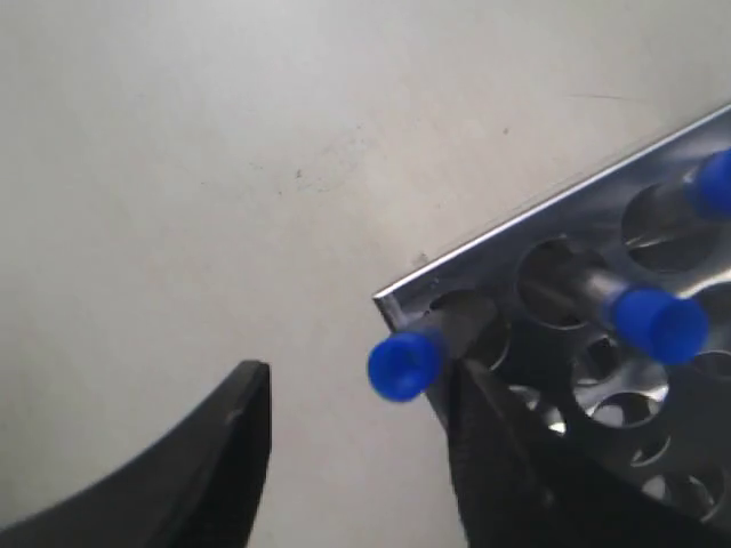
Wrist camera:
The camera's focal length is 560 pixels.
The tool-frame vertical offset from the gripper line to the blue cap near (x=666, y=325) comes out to 0.027 meters up.
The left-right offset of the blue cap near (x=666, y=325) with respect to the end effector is 0.051 meters to the right.
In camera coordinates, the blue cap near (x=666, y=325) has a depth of 0.094 meters.
